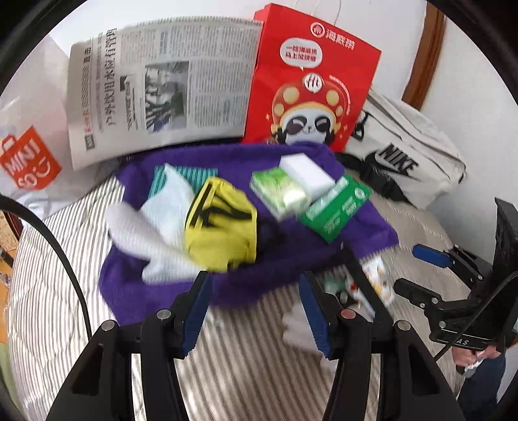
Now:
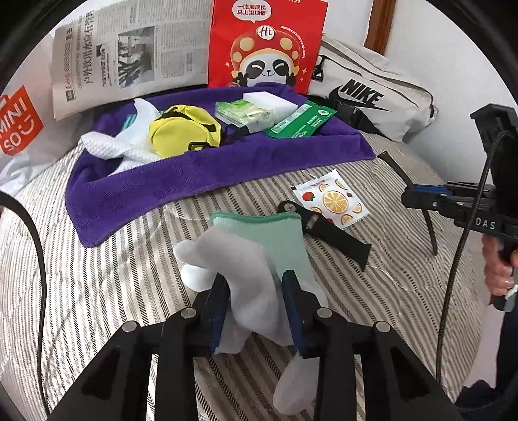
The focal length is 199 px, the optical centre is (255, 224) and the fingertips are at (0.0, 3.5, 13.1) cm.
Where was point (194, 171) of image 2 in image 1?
[233, 294]
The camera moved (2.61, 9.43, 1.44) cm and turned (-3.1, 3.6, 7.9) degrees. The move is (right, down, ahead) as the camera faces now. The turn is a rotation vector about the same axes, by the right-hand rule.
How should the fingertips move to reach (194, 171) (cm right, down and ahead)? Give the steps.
Same point in image 1: (233, 294)
Lens distortion: small
With the camera's turn undone = (233, 294) rotated by (3.1, -3.6, -7.9) degrees = (230, 286)
Parallax in y = 286 - 171 = 115 px
Pixels from centre = 286 - 224 = 62 px
Depth = (focal length · move down - pixels from centre · move ahead) / parallax = (199 · 9.43 - 62 · 1.44) / 115 = (1876.57 - 89.28) / 115 = 1787.29 / 115 = 15.5 cm
Right of the camera ≈ -5.1 cm
Down from the camera ≈ -4.4 cm
From the fingertips = (right, down, depth) - fingertips = (-5.1, -4.4, 15.5) - (0.0, 3.5, 13.1) = (-5.1, -7.9, 2.4) cm
Between the fingers? no
